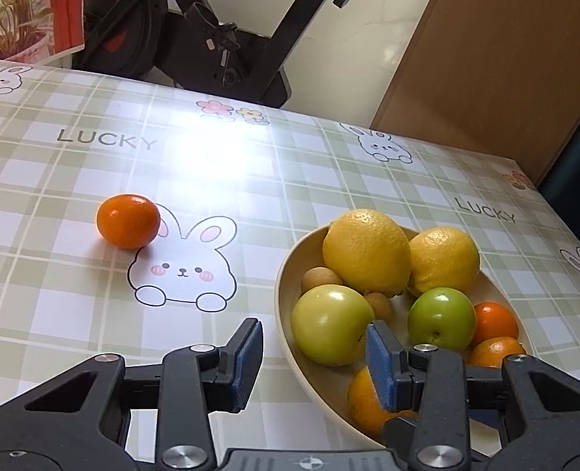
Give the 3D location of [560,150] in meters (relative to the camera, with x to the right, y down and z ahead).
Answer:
(0.453, -0.142, 0.618)

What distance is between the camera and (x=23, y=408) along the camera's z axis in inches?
2.74

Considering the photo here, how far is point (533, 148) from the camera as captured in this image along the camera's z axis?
25.02 inches

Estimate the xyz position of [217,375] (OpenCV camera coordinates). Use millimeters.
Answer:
(-18, 35, 103)

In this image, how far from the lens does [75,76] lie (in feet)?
1.373

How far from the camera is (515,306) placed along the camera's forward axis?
349mm

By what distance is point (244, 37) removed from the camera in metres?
1.012

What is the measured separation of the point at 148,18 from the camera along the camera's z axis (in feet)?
3.345

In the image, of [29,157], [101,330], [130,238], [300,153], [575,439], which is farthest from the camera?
[300,153]

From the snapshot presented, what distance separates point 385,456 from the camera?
0.061 meters

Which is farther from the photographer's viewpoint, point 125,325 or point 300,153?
point 300,153

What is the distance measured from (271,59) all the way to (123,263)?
87.9 centimetres

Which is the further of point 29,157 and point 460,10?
point 460,10

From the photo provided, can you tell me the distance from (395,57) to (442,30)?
0.639 metres

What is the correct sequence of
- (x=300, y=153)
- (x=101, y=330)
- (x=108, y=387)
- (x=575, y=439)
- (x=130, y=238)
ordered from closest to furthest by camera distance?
(x=575, y=439) < (x=108, y=387) < (x=101, y=330) < (x=130, y=238) < (x=300, y=153)

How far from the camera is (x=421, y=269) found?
28.8 centimetres

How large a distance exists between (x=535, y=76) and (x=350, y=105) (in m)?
0.779

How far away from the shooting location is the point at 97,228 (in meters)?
0.274

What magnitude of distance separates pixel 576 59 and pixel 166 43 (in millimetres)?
1008

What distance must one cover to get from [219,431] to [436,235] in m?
0.197

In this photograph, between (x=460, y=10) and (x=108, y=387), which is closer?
(x=108, y=387)

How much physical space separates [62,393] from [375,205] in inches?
13.82

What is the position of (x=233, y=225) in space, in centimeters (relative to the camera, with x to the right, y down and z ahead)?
(-4.2, -0.8, 32.1)
